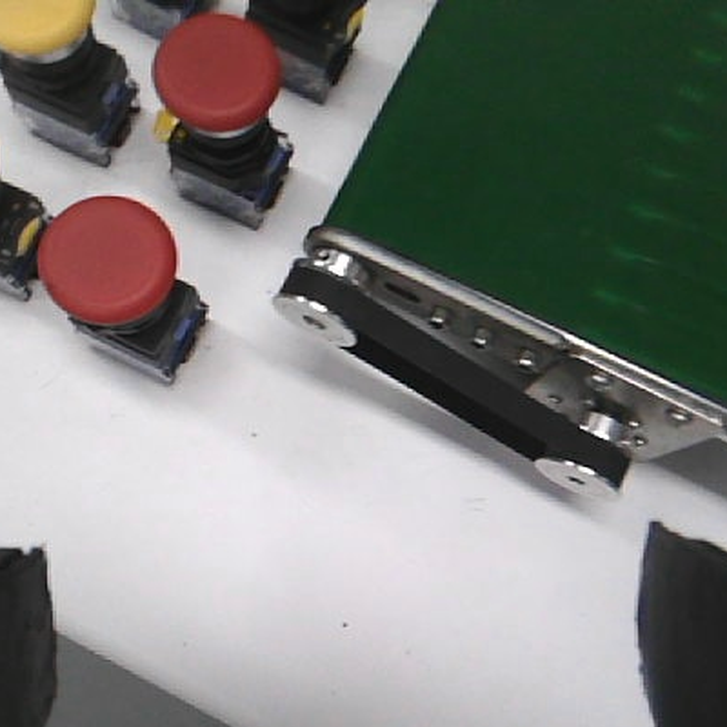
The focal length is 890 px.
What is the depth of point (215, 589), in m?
0.302
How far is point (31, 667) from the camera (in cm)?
10.2
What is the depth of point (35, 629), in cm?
10.2
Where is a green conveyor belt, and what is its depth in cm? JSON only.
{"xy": [684, 180], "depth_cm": 26.7}
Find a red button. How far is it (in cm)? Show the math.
Location: (217, 64)
Opposite edges: (156, 53), (277, 93)
Apparent size = sqrt((277 - 156)^2 + (93 - 53)^2) = 127 px
Actual size: about 3.7 cm
Depth = focal length * actual size / apparent size = 890 * 3.7 / 127 = 25.9 cm
